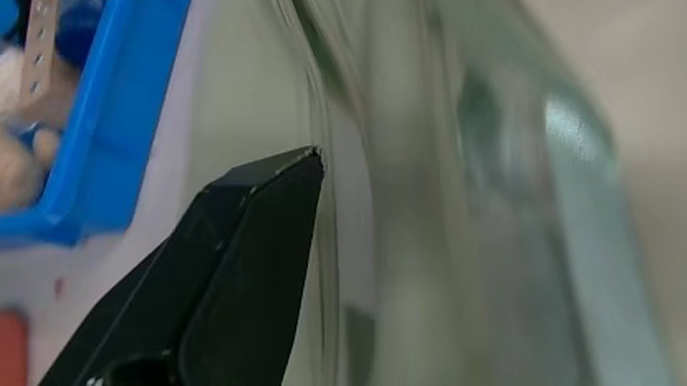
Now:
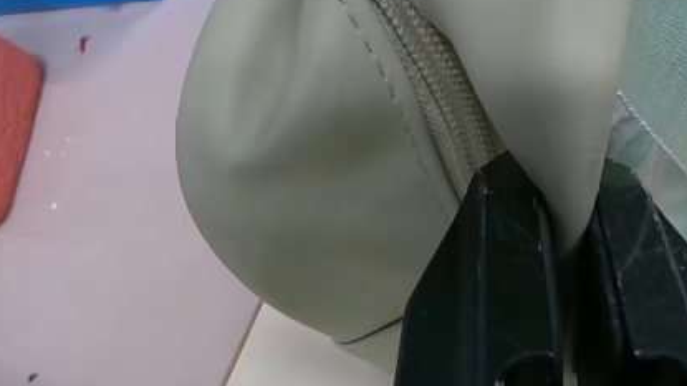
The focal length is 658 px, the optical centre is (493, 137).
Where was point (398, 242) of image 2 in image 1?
out of view
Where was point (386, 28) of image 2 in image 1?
out of view
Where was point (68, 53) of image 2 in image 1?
[46, 300]
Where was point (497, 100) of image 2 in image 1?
out of view
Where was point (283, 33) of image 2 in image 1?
out of view
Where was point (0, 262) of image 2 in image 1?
out of view
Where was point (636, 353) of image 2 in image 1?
on the gripper
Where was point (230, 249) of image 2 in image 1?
out of view
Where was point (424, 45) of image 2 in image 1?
out of view
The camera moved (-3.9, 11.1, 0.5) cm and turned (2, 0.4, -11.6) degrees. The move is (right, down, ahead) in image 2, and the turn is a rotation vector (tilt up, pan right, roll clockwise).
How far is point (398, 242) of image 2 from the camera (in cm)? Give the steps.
Match in image 1: out of view, so can't triangulate
Depth ≈ 11.0 cm
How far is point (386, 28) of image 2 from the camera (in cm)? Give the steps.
Match in image 1: out of view, so can't triangulate
Depth ≈ 9.1 cm
